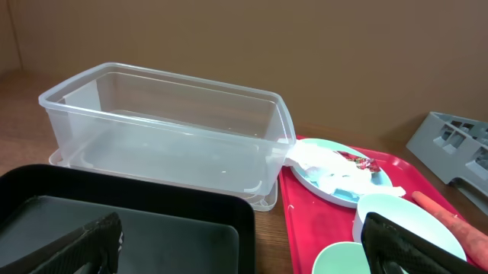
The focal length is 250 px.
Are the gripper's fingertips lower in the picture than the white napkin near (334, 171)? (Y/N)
Y

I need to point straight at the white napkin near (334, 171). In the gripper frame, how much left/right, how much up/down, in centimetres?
right by 14.1 centimetres, then down by 14.5 centimetres

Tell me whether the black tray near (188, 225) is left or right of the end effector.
left

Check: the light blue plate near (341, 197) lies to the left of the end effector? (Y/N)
N

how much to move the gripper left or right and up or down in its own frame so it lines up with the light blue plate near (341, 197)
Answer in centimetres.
right by 14.5 centimetres, then down by 17.1 centimetres

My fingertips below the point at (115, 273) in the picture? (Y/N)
N

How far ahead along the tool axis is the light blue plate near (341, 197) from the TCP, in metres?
about 0.221 metres

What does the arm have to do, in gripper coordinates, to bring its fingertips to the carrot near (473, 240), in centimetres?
right by 31.0 centimetres, then down by 19.7 centimetres, then forward by 16.6 centimetres

